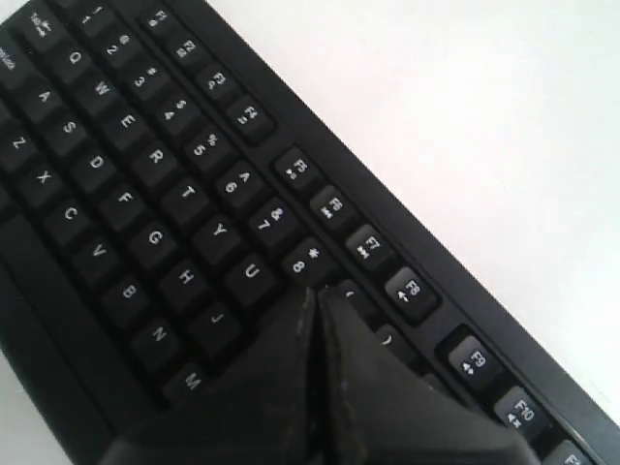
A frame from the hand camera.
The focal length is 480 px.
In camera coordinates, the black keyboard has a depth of 17.4 cm.
